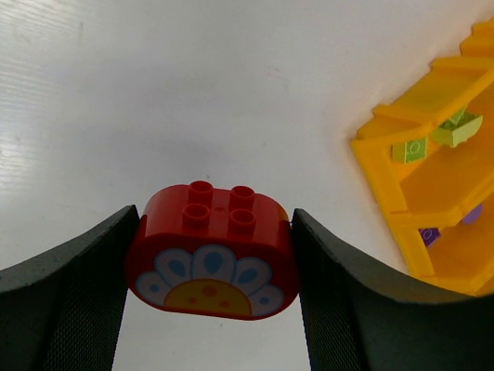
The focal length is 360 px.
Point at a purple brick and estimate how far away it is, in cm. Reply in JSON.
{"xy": [433, 234], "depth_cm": 46.0}
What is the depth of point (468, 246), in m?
0.460
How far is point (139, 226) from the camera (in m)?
0.128
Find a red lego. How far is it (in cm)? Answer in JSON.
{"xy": [210, 253], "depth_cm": 11.6}
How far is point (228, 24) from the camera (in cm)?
30.9
